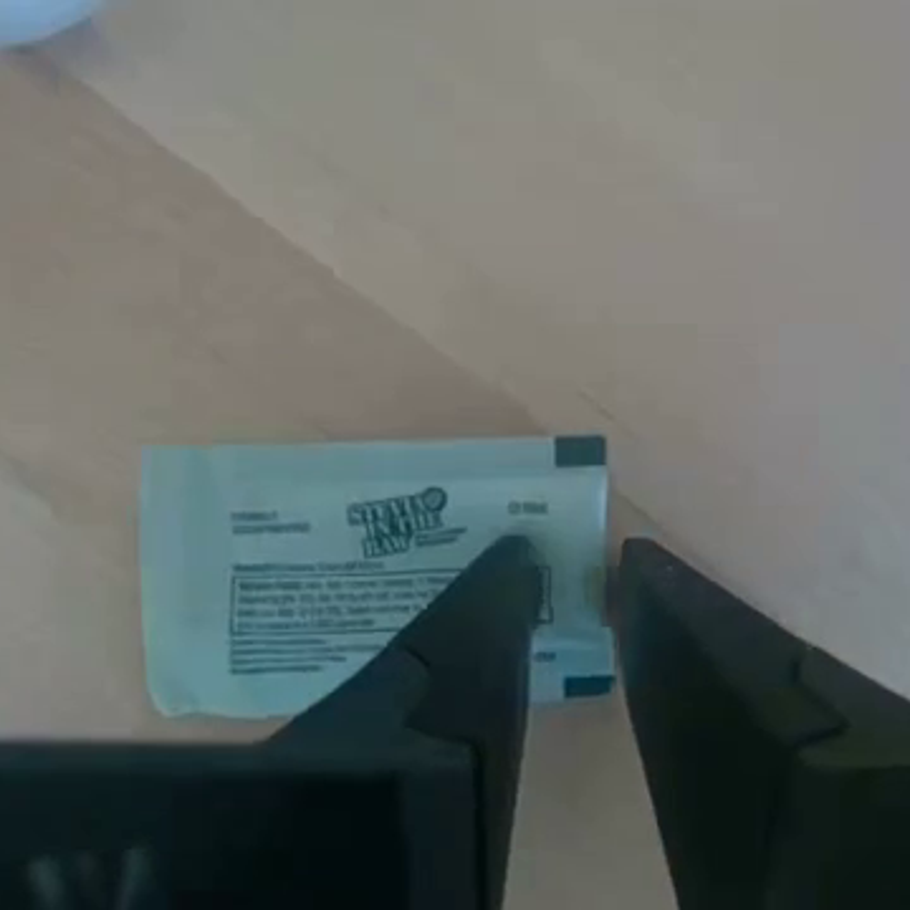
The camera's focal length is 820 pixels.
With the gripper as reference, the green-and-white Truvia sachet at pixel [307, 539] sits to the left.
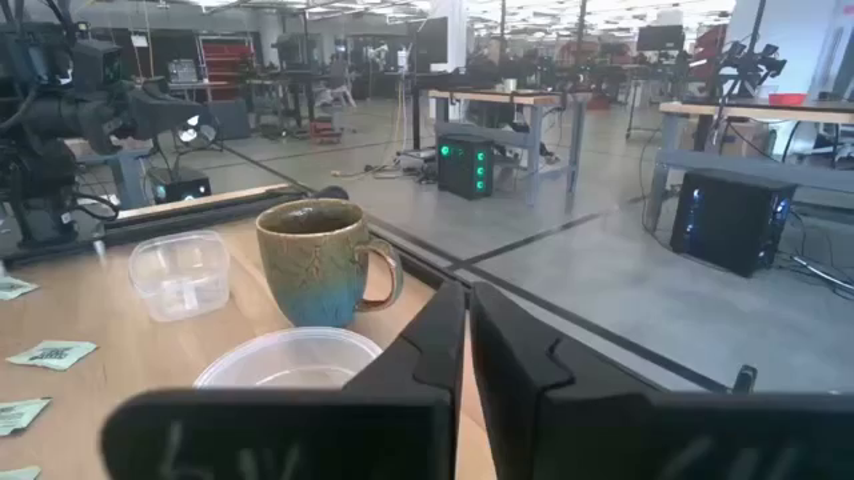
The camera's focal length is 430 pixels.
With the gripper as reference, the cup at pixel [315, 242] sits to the left.
